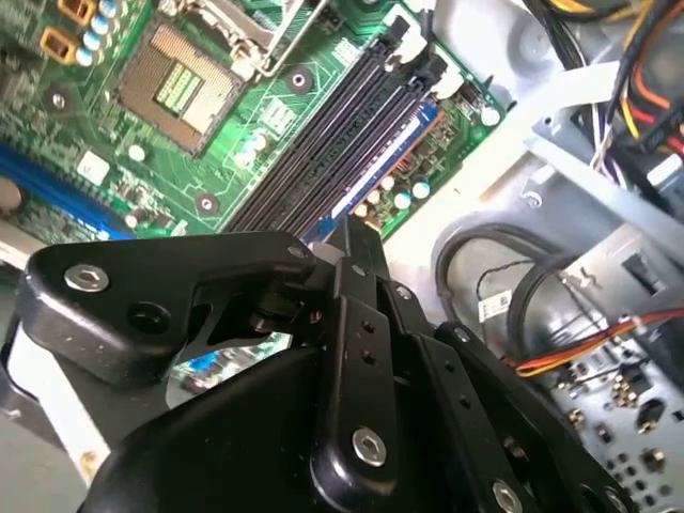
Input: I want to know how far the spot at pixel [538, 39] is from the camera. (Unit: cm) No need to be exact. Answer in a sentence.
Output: I'd estimate 18 cm.
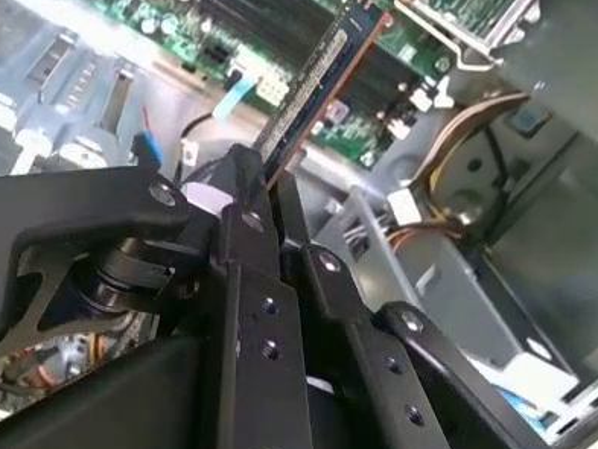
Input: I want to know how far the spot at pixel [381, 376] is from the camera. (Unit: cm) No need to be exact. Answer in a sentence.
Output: I'd estimate 9 cm.
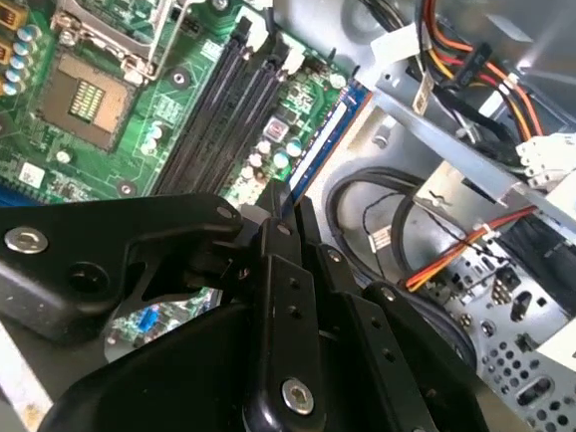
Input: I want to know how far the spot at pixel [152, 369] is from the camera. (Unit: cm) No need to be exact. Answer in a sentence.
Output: I'd estimate 6 cm.
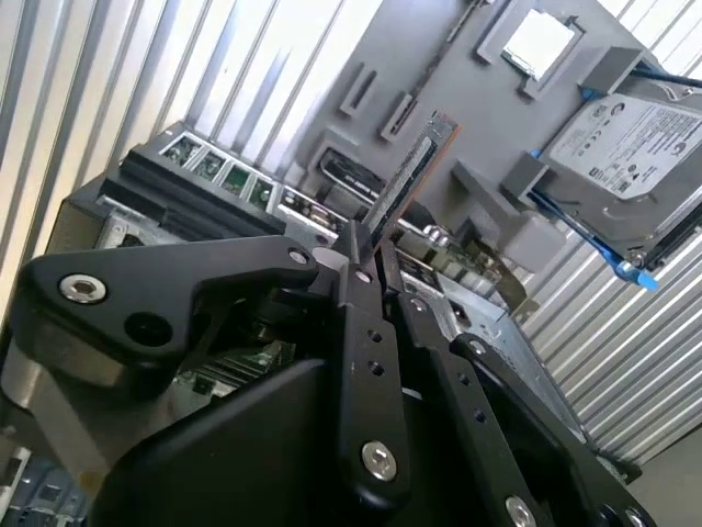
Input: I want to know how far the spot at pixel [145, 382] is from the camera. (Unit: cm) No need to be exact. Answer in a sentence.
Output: I'd estimate 6 cm.
